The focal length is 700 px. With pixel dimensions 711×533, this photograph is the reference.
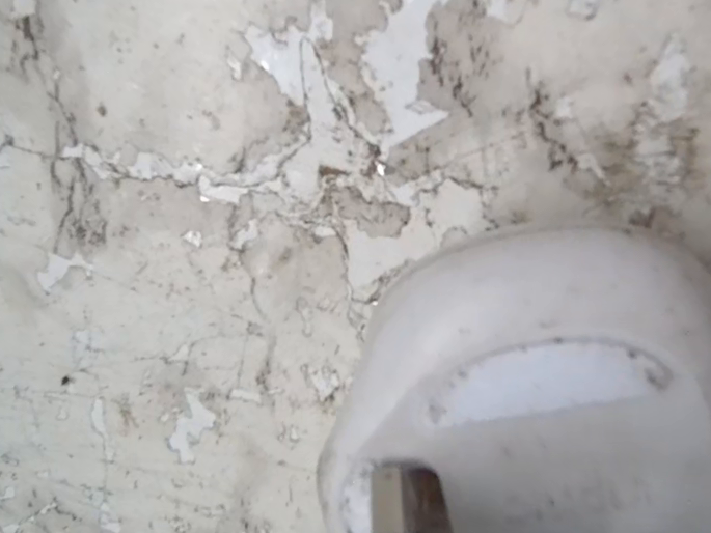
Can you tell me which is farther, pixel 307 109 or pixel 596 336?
pixel 307 109

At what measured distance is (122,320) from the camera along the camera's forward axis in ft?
0.519

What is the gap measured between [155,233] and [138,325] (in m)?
0.022

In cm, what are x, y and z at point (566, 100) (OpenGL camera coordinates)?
(3.6, 2.6, -11.4)

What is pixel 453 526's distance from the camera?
10.7 cm

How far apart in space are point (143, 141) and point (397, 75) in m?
0.054

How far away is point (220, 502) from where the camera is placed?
17.0 cm

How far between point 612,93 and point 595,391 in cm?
4.6

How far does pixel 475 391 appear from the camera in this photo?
98mm

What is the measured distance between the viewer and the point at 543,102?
0.379 feet

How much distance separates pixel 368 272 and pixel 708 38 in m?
0.070

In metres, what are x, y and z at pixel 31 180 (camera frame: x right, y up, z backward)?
(-0.070, 0.018, -0.151)

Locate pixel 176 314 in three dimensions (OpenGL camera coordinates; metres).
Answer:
(-0.038, -0.009, -0.153)

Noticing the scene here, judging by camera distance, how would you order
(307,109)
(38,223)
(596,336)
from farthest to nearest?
(38,223), (307,109), (596,336)

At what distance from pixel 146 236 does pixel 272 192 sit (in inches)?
1.23

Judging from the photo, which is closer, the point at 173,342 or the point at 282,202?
the point at 282,202

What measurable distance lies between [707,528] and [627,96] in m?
0.062

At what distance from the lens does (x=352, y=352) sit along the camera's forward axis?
0.474 ft

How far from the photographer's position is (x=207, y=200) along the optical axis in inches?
5.54

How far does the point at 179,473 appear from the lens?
0.559 feet

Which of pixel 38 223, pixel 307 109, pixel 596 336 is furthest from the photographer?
pixel 38 223

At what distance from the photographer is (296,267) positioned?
5.54 inches

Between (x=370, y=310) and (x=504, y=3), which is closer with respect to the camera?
(x=504, y=3)
